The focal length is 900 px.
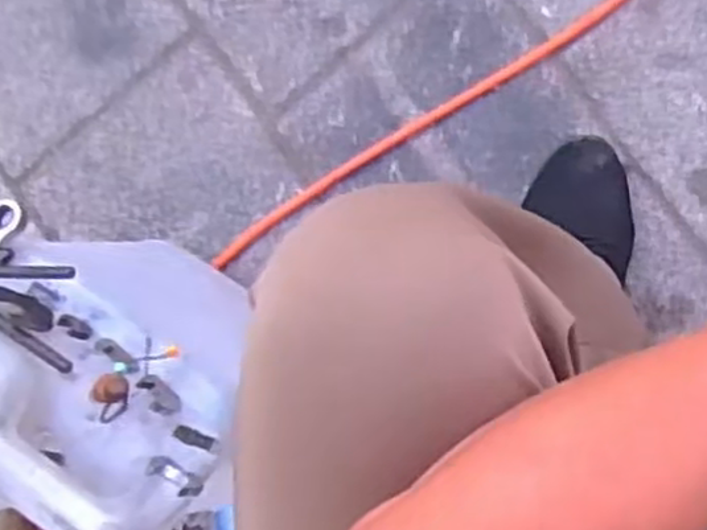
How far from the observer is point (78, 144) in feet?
3.145

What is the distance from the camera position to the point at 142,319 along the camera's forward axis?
665 millimetres

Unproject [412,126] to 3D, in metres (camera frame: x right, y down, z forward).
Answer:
(0.060, -0.132, 0.859)

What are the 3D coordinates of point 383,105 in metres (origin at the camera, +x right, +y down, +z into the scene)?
(0.033, -0.153, 0.869)

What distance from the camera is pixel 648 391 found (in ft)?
1.019

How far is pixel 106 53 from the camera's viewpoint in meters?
0.951

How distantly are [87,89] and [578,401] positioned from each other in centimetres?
75.8

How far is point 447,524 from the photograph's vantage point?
0.278 metres

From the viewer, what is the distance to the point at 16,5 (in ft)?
3.193

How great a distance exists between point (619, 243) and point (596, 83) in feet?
0.502

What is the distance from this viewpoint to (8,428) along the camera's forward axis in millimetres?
589

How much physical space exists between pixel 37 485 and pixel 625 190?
1.702 ft

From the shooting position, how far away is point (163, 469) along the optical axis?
1.965 feet

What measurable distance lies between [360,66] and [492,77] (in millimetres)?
129

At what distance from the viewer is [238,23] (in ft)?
2.984

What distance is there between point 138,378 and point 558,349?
1.065ft

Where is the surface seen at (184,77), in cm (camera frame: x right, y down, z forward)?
(-15.9, -18.4, 92.4)
